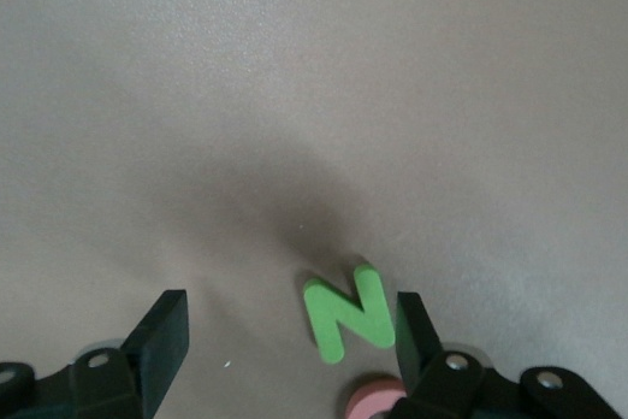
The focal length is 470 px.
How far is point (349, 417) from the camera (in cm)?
17.8
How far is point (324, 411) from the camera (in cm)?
18.5
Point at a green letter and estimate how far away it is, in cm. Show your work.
Position in the image: (329, 307)
Endpoints: (312, 324), (386, 303)
Apparent span = √((386 - 312)² + (324 - 303)²) = 77 px
Real span ≈ 2.9 cm
Depth = focal length × real span / apparent span = 470 × 2.9 / 77 = 17.7 cm
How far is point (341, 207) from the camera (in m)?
0.180
